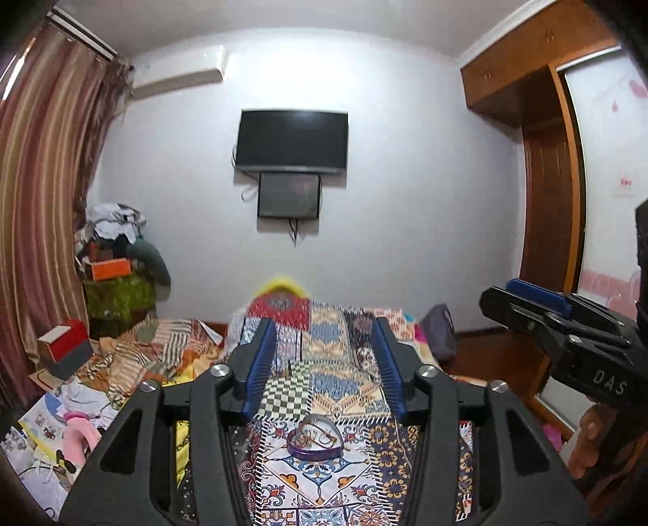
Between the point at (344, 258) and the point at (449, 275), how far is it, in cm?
87.9 centimeters

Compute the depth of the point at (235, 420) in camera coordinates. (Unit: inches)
2.7 inches

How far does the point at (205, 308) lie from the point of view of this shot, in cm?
169.2 centimeters

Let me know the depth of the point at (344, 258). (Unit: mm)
1725 millimeters

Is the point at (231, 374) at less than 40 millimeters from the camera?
No

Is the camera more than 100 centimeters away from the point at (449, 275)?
Yes

